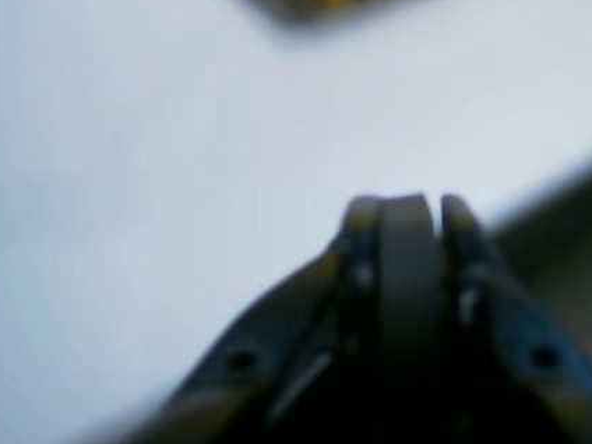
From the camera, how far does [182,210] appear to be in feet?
0.627

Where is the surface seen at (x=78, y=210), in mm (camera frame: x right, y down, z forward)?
(-51, -3, 190)

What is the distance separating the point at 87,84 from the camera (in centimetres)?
20.9

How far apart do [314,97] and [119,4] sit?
6.1 cm

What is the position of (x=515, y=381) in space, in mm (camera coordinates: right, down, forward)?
(24, 17, 79)

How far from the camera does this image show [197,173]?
7.72 inches

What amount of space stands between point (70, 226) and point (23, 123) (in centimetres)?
3.3

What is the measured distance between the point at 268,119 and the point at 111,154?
41mm

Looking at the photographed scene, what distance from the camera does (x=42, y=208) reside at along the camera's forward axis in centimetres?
19.0

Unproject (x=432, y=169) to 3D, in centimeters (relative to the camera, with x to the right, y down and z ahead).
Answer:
(3.7, -1.4, 19.9)

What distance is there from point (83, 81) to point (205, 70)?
3.2cm

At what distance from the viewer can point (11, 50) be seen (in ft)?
0.702

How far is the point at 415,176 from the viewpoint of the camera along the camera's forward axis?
198 mm

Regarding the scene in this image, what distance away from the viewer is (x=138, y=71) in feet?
0.693

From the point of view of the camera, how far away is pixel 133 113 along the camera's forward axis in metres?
0.205

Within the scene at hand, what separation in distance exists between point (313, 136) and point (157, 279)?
56mm

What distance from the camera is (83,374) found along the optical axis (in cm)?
16.9

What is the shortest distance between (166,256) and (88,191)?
2.6 centimetres
